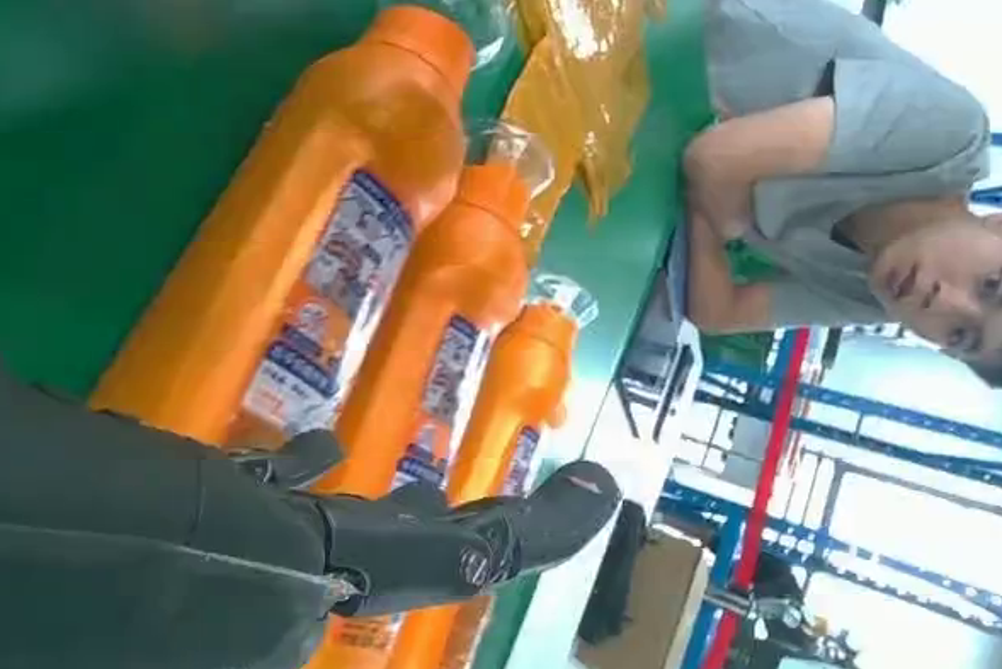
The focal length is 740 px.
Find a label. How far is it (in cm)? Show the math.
Pixel: (313, 354)
Endpoints: (280, 427), (387, 190)
Apparent span = √((387 − 280)² + (427 − 190)²) = 260 px
Real span ≈ 9.7 cm
Distance from the camera = focal length × real span / apparent span = 740 × 9.7 / 260 = 27.6 cm
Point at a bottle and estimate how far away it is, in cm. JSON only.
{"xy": [465, 278], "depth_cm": 37.0}
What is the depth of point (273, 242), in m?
0.254
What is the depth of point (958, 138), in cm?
81.3
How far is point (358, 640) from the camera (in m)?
0.322
